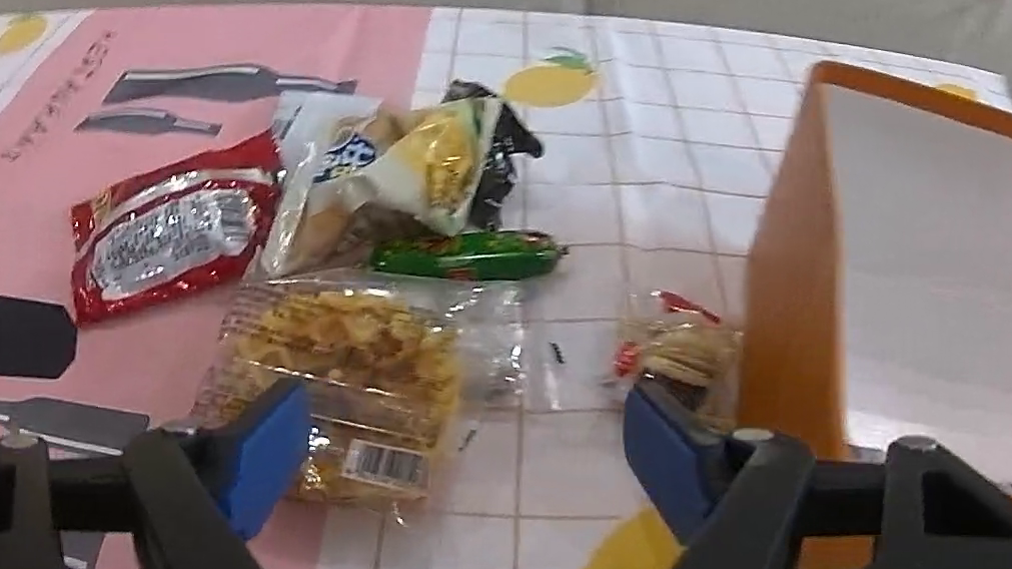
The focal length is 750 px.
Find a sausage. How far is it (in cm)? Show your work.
Location: (470, 254)
Edge pixels: (371, 256), (563, 256)
Size in the image = 563 - 371 = 192 px
True size ≈ 8.7 cm
Depth = focal length · true size / size in the image = 750 · 8.7 / 192 = 34.0 cm
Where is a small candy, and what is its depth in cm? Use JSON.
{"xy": [682, 342], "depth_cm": 29.1}
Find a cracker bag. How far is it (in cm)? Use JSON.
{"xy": [340, 356], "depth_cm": 26.3}
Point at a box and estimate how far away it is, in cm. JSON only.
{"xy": [1009, 264], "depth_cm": 31.2}
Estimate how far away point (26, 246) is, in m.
0.35
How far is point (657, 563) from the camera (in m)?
0.25
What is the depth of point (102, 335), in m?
0.32
